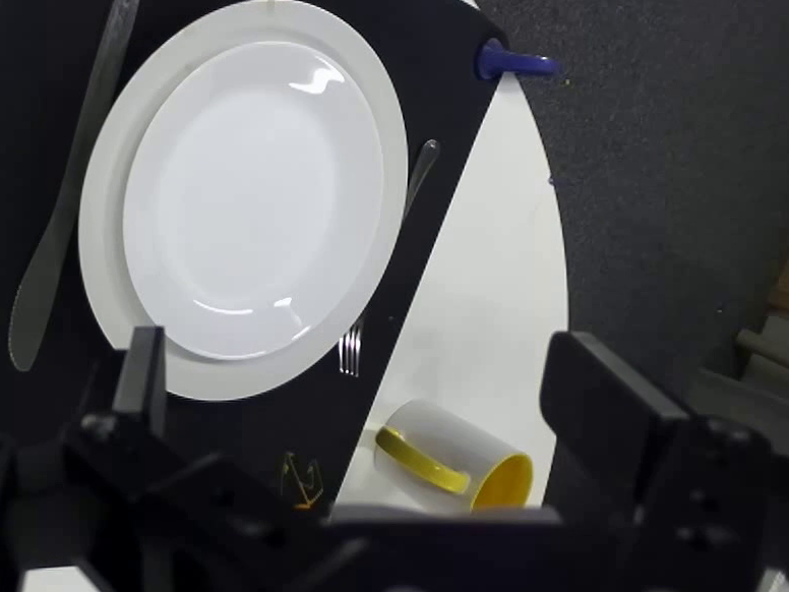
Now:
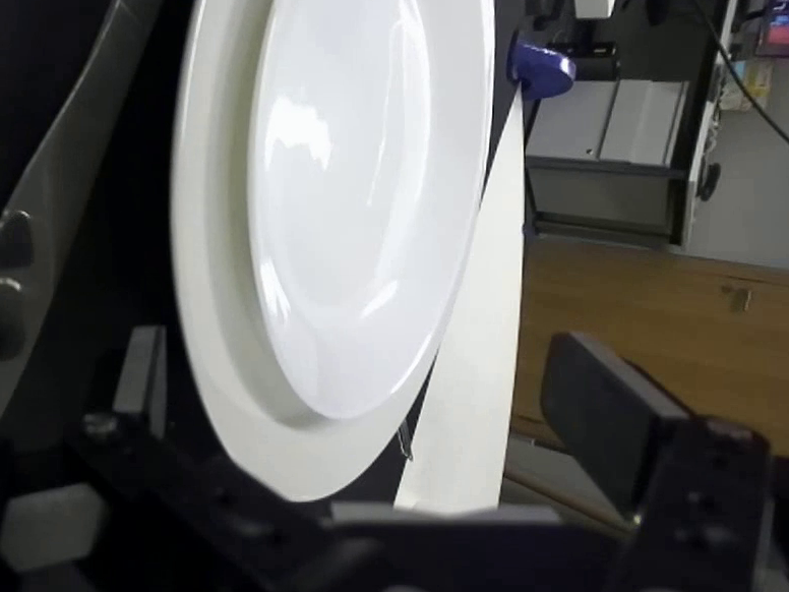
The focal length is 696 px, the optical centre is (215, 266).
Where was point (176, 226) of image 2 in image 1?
[88, 291]
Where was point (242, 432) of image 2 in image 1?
hidden
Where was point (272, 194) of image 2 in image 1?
[174, 250]
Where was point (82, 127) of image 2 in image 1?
[55, 245]
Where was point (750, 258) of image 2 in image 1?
out of view
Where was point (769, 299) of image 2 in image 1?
out of view
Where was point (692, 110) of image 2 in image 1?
out of view
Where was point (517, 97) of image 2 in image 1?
[509, 84]
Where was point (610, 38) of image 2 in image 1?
out of view
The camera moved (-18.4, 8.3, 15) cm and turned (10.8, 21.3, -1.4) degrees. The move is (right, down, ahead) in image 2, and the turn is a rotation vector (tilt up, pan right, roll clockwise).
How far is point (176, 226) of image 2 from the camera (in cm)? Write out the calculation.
Same point in image 1: (88, 291)
Lens distortion: small
Without the rotation = (88, 291) rotated by (-10.8, -21.3, 1.4) degrees = (-225, 434)
Shift in x = -225 - 176 = -401 px
Pixels from centre = -225 - 215 = -440 px
Depth = (focal length * move right - pixels from centre * move ahead) / shift = (696 * (-18.4) - (-440) * 15) / (-401) = (-12806.4 - (-6600)) / (-401) = -6206.4 / (-401) = 15.5 cm
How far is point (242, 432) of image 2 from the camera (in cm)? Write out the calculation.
Same point in image 1: hidden, so can't triangulate
Depth ~ 19.5 cm
